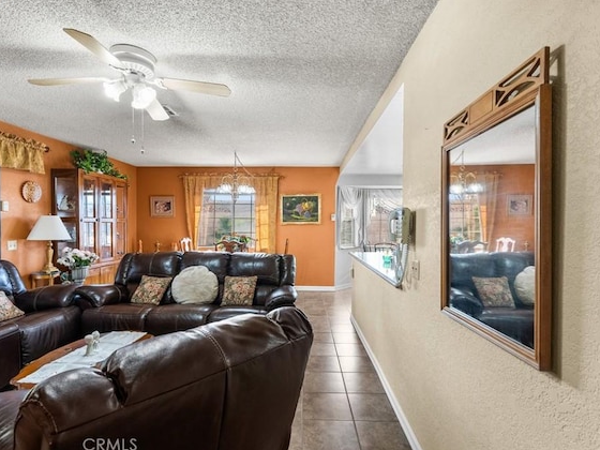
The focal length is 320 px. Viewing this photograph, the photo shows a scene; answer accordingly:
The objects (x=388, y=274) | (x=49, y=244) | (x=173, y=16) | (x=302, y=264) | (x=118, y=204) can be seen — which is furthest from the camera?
(x=302, y=264)

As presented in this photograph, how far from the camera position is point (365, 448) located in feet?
6.29

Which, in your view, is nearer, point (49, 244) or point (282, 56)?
point (282, 56)

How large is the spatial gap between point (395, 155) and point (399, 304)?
2.92m

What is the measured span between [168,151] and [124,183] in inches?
48.5

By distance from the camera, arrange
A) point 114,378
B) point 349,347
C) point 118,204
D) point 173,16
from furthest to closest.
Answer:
point 118,204
point 349,347
point 173,16
point 114,378

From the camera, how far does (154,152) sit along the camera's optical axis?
5.17m

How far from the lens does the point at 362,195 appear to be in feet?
22.1

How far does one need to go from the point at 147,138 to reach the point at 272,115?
204cm

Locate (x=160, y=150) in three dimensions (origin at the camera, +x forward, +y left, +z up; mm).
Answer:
(4995, 2228, 1184)

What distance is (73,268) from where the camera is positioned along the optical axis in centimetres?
378

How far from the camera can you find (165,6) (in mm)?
1653

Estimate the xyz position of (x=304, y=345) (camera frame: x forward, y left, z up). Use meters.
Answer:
(1.13, -0.02, -0.43)

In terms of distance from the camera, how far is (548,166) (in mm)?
865

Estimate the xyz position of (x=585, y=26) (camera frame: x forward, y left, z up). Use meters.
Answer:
(0.79, -0.68, 0.47)

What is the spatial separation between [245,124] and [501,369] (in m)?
3.35

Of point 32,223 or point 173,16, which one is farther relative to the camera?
point 32,223

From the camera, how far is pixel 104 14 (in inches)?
67.3

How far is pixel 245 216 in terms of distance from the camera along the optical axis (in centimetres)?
650

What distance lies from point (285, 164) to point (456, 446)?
5341 mm

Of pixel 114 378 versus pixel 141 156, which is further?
pixel 141 156

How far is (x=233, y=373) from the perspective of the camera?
0.85m

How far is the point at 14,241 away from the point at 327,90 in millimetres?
4030
